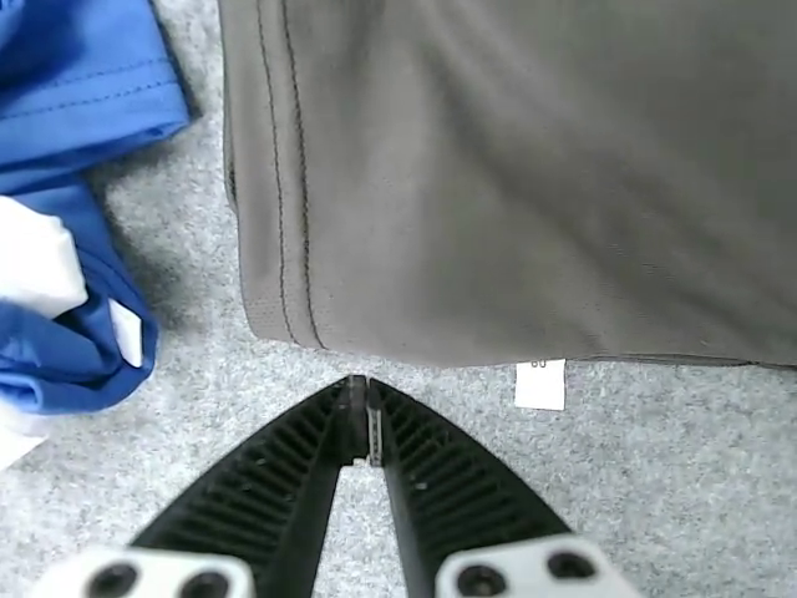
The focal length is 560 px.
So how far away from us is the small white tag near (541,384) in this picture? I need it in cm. About 18.2 centimetres.
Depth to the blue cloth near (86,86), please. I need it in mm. About 144 millimetres.
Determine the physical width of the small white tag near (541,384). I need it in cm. About 1.6 centimetres.
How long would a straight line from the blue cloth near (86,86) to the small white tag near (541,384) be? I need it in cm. About 15.5 centimetres.
